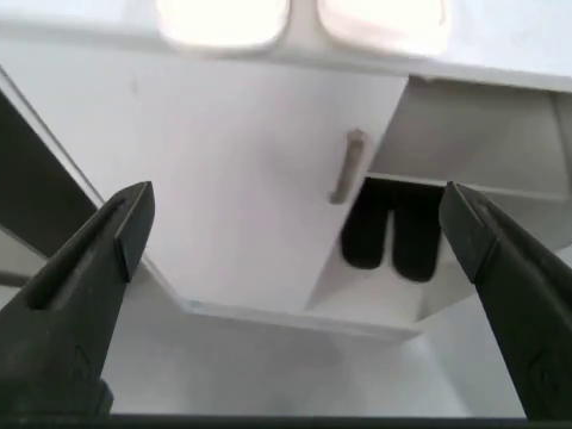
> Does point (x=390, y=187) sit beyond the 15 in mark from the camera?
yep
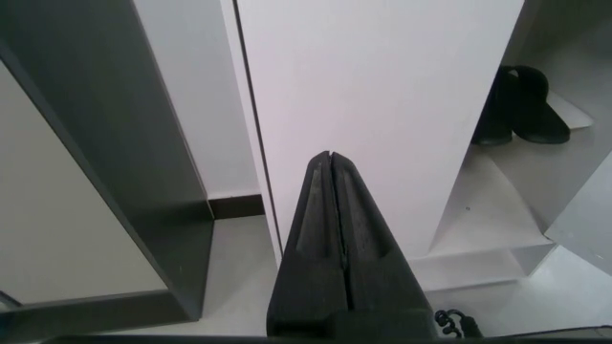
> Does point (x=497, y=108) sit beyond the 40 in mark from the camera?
nope
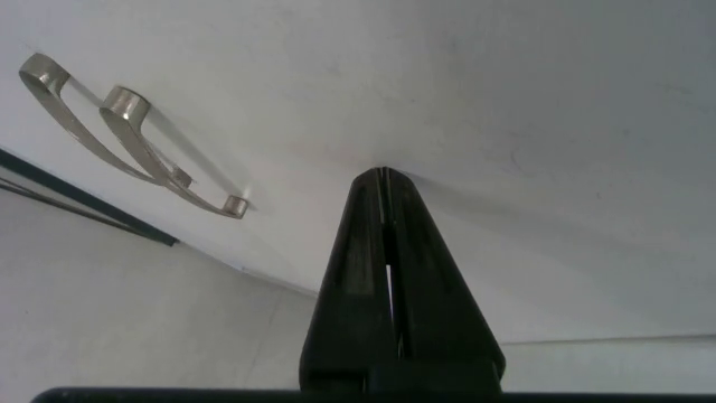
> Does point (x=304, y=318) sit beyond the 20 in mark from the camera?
yep
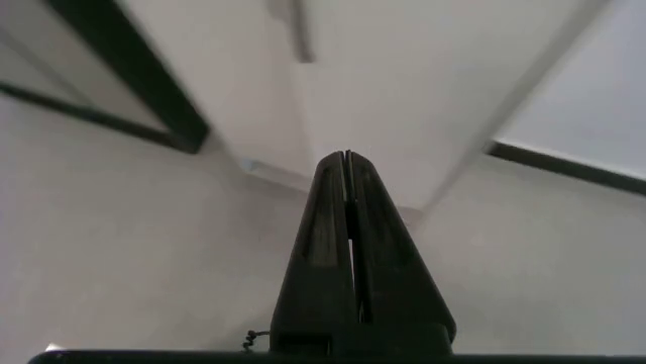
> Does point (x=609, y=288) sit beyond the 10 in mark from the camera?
yep
